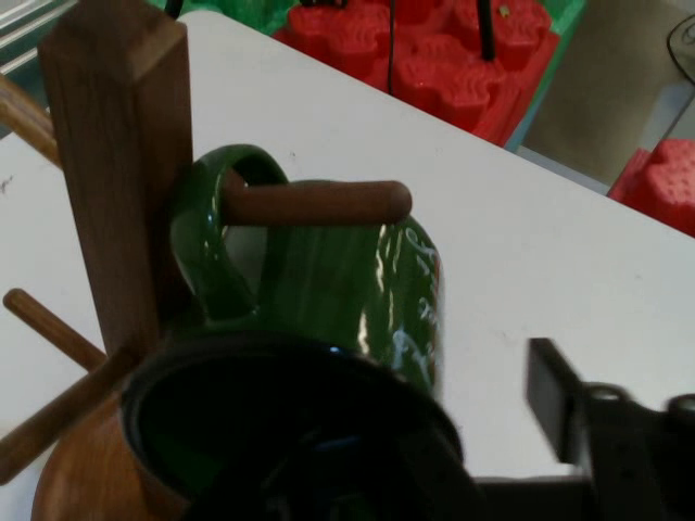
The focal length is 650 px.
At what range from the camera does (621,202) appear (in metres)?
0.760

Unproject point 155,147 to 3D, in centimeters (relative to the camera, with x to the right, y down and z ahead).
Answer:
(-4.4, -2.6, 15.0)

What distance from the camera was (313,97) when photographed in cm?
65.2

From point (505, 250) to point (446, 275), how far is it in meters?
0.064

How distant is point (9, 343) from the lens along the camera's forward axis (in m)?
0.442

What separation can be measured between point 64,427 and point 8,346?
294 mm

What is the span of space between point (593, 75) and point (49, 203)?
1.622 metres

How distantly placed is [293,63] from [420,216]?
23.2cm

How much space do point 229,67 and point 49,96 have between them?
0.548m

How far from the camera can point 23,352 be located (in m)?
0.440

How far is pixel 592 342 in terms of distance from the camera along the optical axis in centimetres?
51.2

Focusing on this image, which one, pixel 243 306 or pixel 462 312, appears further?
pixel 462 312

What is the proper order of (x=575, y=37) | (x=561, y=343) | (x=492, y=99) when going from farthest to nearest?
(x=575, y=37)
(x=492, y=99)
(x=561, y=343)

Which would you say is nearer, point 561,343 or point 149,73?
point 149,73

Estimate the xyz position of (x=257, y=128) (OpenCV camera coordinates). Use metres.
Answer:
(-0.084, -0.122, 0.612)

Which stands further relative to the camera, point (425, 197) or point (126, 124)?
point (425, 197)

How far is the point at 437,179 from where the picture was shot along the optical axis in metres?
0.603

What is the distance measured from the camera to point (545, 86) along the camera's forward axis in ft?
3.634

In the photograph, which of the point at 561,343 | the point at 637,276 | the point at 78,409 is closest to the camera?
the point at 78,409

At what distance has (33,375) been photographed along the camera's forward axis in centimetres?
43.0

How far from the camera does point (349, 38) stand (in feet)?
2.657

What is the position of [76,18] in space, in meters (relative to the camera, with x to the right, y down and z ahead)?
(-0.053, -0.047, 0.130)

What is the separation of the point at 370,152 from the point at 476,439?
28.6 centimetres
